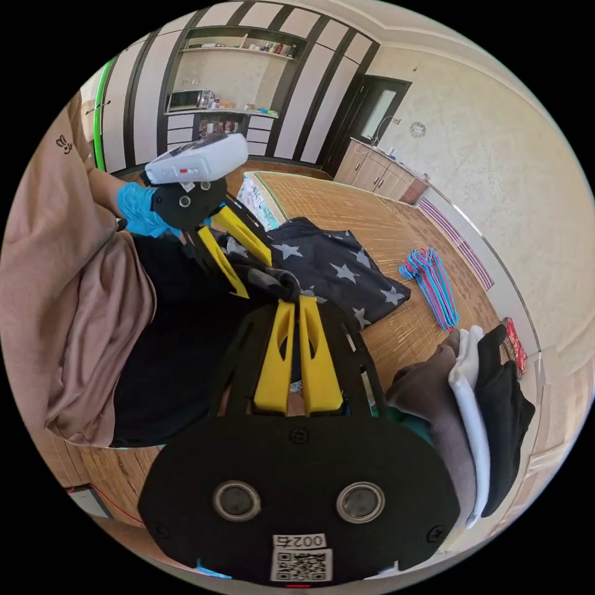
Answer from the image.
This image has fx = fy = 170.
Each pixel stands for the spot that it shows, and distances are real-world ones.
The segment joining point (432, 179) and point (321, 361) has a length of 248.6 cm.
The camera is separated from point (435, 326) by 55.7 cm.
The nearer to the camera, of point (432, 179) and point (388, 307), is point (388, 307).
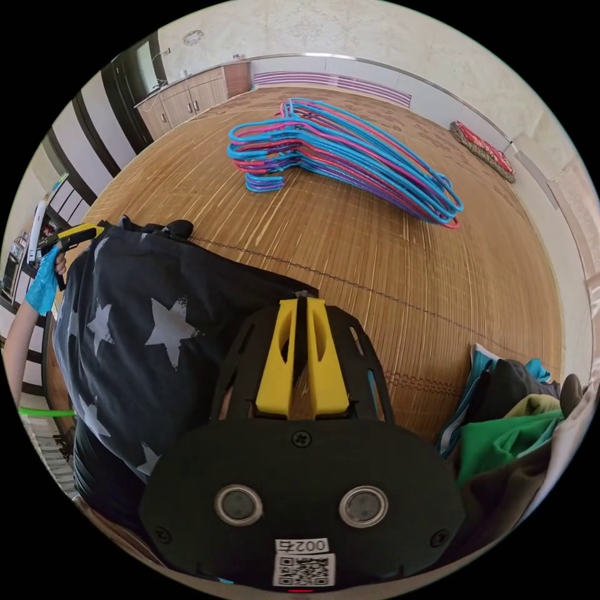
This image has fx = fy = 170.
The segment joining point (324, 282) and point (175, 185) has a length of 37.2 cm.
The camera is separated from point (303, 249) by 21.2 cm.
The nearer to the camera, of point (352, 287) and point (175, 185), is point (352, 287).
